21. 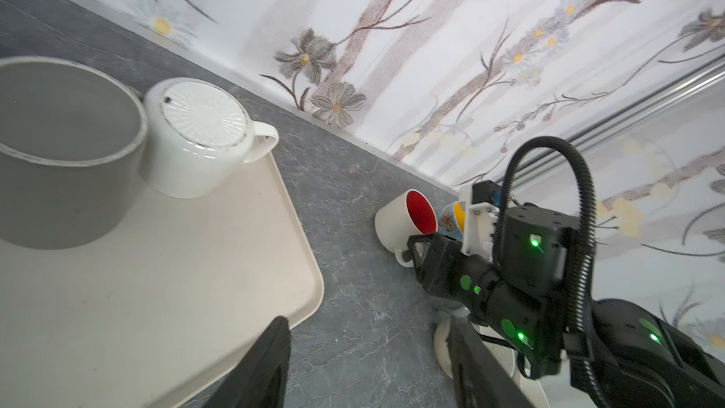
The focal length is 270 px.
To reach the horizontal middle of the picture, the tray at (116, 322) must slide right.
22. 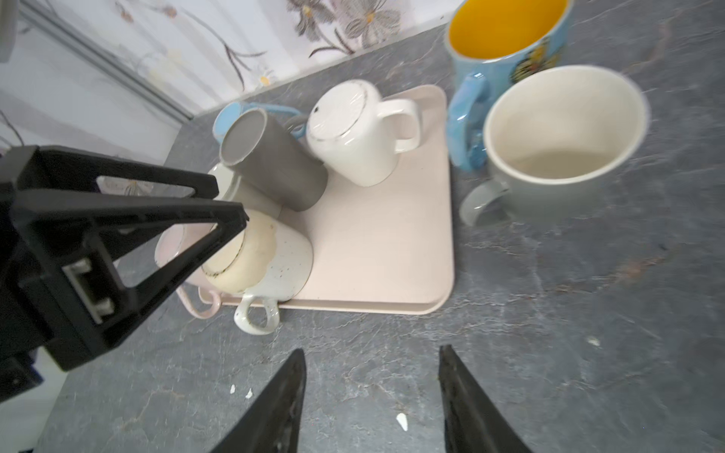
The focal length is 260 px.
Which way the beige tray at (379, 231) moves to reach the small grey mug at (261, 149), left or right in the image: left.
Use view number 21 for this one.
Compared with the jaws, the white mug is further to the right in the image.
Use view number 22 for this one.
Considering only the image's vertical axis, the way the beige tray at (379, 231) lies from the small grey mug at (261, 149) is down.
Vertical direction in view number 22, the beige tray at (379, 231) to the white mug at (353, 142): up.
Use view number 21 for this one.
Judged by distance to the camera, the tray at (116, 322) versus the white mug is closer.
